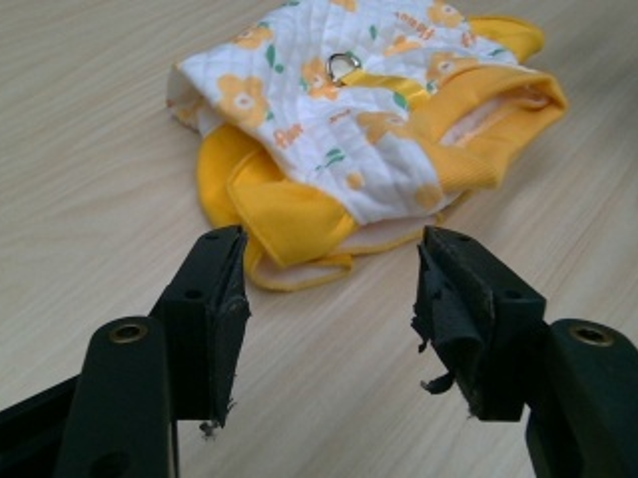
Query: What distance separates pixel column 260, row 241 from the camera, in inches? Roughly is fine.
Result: About 7 in.
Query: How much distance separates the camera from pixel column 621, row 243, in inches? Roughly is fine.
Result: About 9 in.
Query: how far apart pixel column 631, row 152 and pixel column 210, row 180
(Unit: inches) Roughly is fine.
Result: About 10 in.
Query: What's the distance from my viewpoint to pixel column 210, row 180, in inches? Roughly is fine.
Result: About 8 in.
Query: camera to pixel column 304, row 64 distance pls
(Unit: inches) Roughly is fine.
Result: About 9 in.
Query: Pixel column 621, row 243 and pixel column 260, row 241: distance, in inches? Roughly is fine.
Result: About 7 in.
